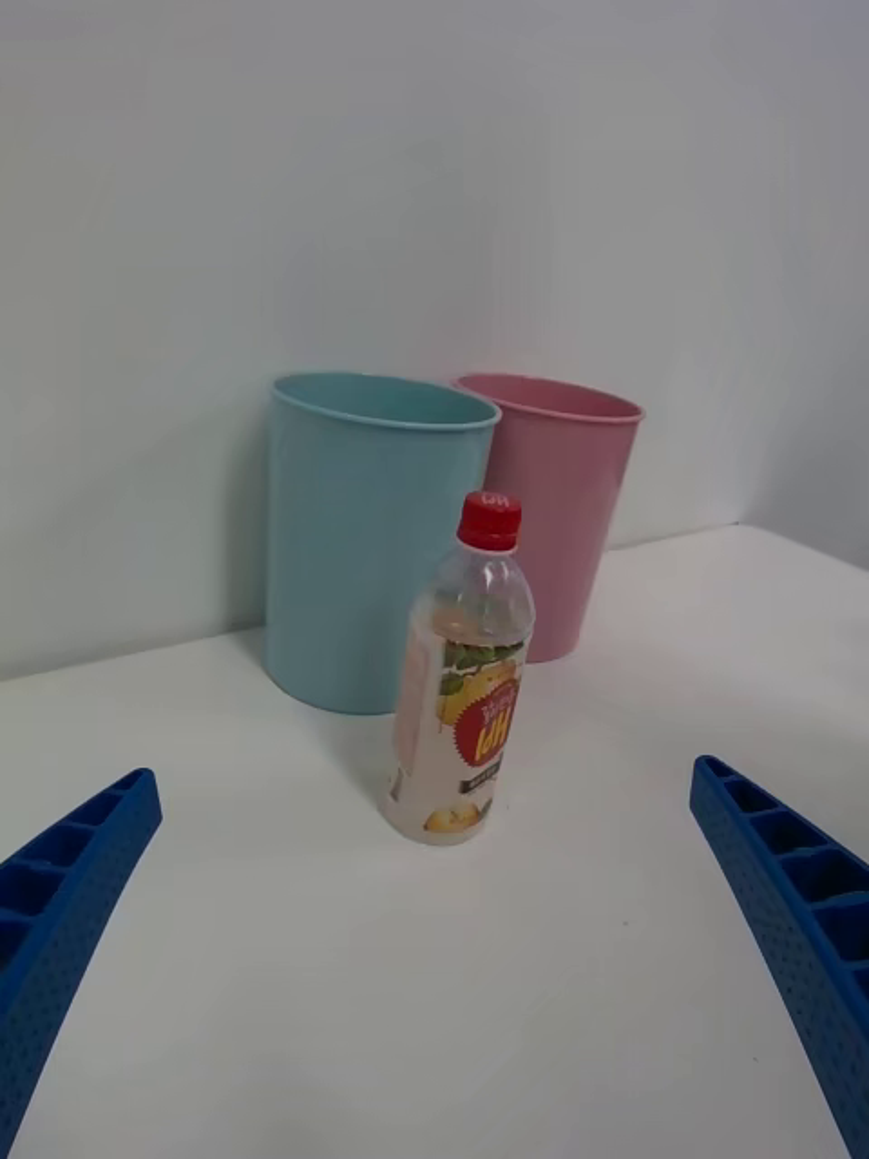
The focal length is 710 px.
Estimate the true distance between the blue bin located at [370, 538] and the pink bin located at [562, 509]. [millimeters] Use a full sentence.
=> The estimated distance from the pink bin located at [562, 509] to the blue bin located at [370, 538] is 178 mm.
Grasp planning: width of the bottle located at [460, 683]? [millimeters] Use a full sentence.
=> The estimated width of the bottle located at [460, 683] is 66 mm.
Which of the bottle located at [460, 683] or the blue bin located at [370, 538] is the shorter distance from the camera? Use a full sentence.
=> In the depth comparison of the bottle located at [460, 683] and the blue bin located at [370, 538], the closer one is the bottle.
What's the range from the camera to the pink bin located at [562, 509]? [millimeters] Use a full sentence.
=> The camera is separated from the pink bin located at [562, 509] by 567 mm.
